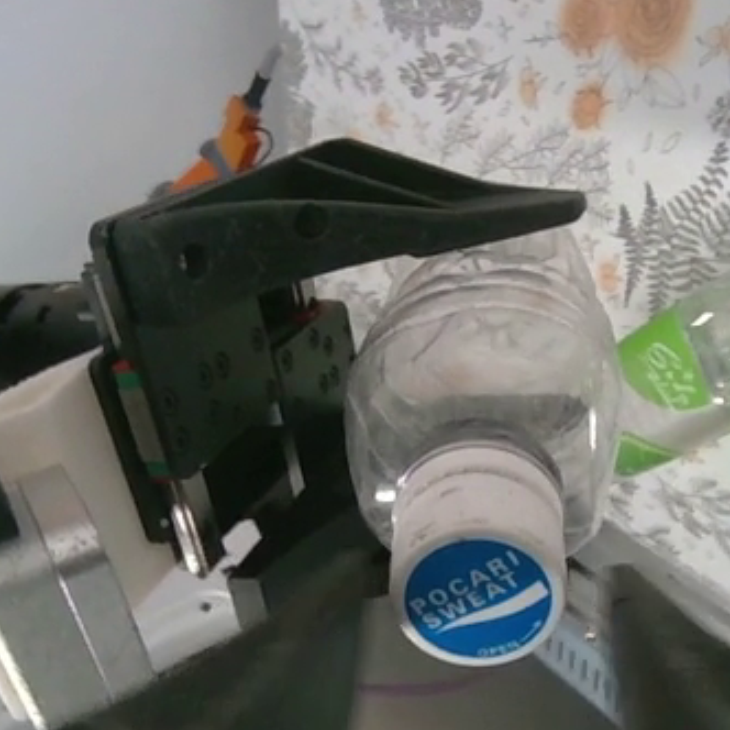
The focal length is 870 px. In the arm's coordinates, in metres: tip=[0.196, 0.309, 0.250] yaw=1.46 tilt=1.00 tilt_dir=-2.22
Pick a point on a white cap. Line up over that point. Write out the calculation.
White cap: at (478, 511)
Where the gripper would land: (484, 573)
Offset right in the image: about 0.003 m
Offset up in the image: about 0.013 m
Image right, in the arm's axes = (cos(yaw), sin(yaw)) = (cos(1.46), sin(1.46)) = (0.111, 0.994)
Image up, in the arm's axes = (-sin(yaw), cos(yaw)) = (-0.994, 0.111)
Move = offset right * image right + offset up * image up = 0.003 * (0.111, 0.994) + 0.013 * (-0.994, 0.111) = (-0.013, 0.004) m
Target = tip + move = (0.196, 0.309) + (-0.013, 0.004) = (0.183, 0.313) m
Length of the move = sqrt((-0.013)^2 + 0.004^2) = 0.014 m
Lined up before the move (within 0.02 m)? 0.014 < 0.02, so yes
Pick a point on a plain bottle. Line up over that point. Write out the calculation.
Plain bottle: at (482, 383)
Where the gripper would land: (484, 573)
Offset right in the image: about -0.030 m
Offset up in the image: about 0.022 m
Image right, in the arm's axes = (cos(yaw), sin(yaw)) = (cos(1.46), sin(1.46)) = (0.111, 0.994)
Image up, in the arm's axes = (-sin(yaw), cos(yaw)) = (-0.994, 0.111)
Move = offset right * image right + offset up * image up = -0.030 * (0.111, 0.994) + 0.022 * (-0.994, 0.111) = (-0.025, -0.027) m
Target = tip + move = (0.196, 0.309) + (-0.025, -0.027) = (0.171, 0.282) m
Length of the move = sqrt((-0.025)^2 + (-0.027)^2) = 0.037 m
Lined up before the move (within 0.02 m)? 0.037 >= 0.02, so no
